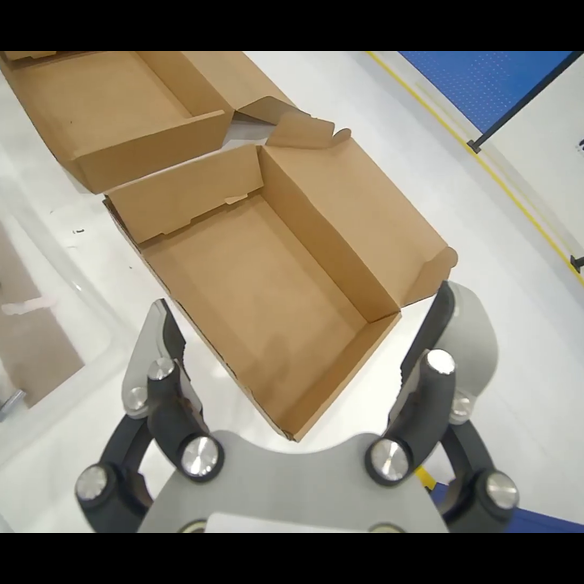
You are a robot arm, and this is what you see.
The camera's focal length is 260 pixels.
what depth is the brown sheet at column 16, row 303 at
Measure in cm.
25.1
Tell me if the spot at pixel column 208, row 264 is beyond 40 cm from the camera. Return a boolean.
false
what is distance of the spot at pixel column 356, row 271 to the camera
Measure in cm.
35.9
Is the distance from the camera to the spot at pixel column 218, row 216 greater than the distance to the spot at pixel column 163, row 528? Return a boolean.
true
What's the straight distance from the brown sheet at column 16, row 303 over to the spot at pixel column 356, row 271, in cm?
40.9
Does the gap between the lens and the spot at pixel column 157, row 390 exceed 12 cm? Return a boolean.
false
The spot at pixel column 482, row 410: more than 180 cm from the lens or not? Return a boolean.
false
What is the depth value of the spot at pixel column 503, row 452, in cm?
127.3
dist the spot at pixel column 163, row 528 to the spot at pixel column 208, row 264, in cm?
31.3
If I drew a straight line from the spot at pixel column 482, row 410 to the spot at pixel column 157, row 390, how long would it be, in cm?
173.7
